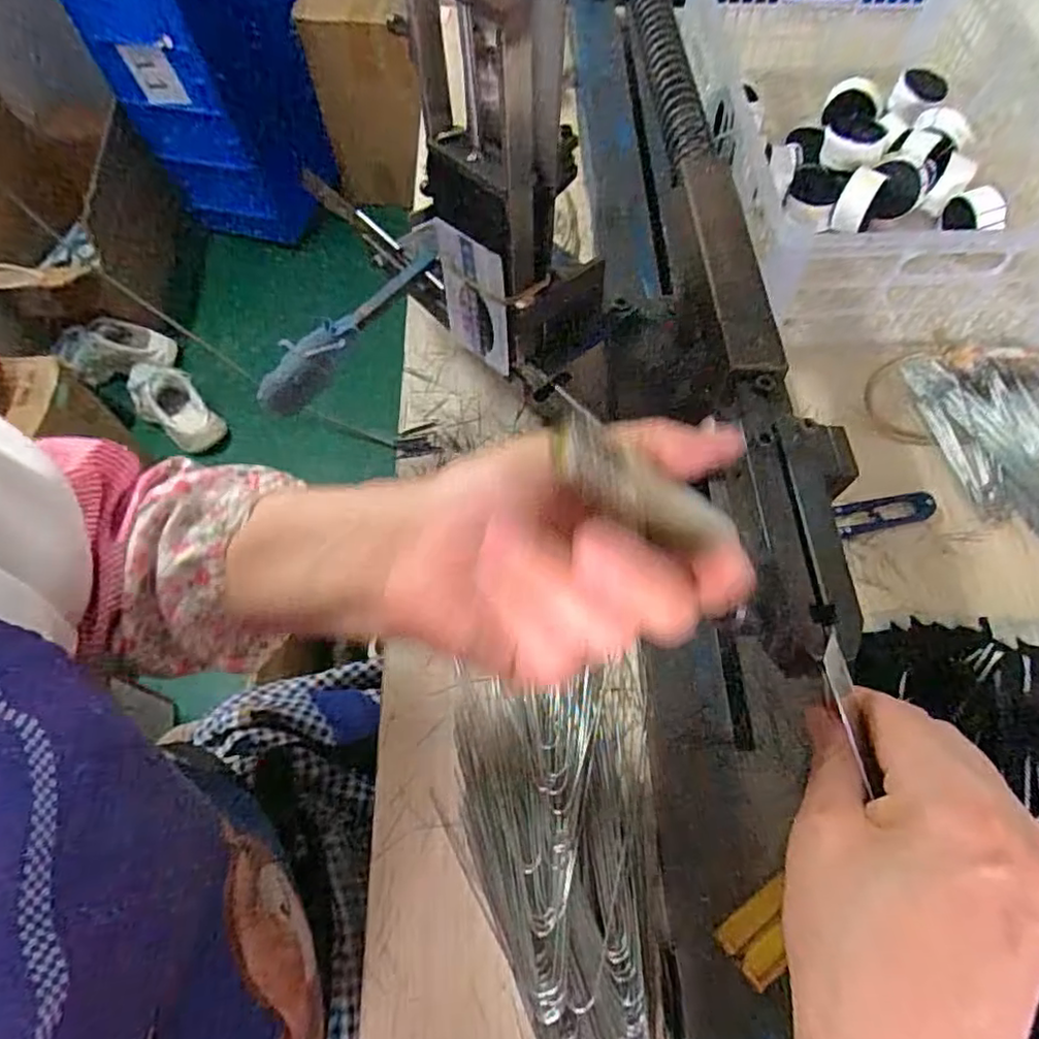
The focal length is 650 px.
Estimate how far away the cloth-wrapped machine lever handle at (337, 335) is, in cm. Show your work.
Endpoints: (425, 230), (266, 411)
Real span ~ 15.8 cm
Apparent span = sqrt((425 - 266)**2 + (411 - 230)**2) = 241 px
Distance from the camera = focal length * real span / apparent span = 650 * 15.8 / 241 = 42.6 cm
